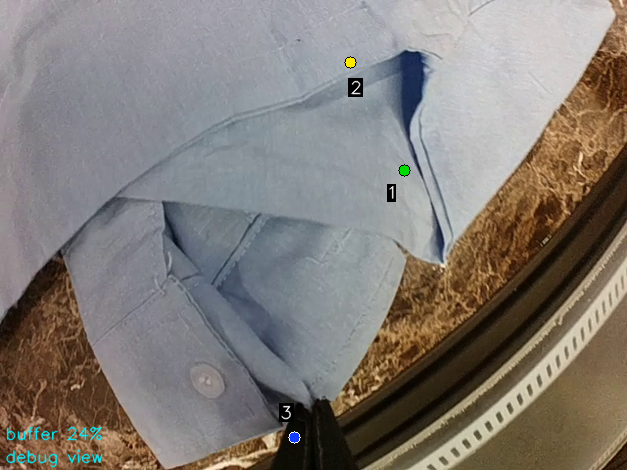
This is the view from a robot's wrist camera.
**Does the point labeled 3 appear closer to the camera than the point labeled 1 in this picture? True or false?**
True.

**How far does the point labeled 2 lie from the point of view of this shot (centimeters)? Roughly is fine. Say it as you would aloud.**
Thirteen centimetres.

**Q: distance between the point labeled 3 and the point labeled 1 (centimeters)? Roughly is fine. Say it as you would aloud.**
Eleven centimetres.

